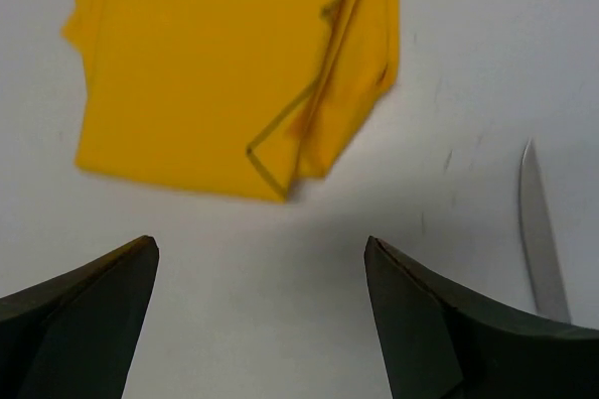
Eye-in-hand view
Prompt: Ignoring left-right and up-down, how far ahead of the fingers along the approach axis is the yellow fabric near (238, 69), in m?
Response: 0.135 metres forward.

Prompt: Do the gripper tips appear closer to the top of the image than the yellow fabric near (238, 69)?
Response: No.

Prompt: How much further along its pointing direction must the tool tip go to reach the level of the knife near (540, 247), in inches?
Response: Roughly 2.2 inches ahead of the tips.

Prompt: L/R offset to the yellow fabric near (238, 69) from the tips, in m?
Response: Close to 0.019 metres to the left.

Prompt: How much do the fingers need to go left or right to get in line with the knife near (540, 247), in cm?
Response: That's 17.3 centimetres to the right.

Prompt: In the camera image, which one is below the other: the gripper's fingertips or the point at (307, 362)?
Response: The point at (307, 362) appears below the gripper's fingertips in the camera image.

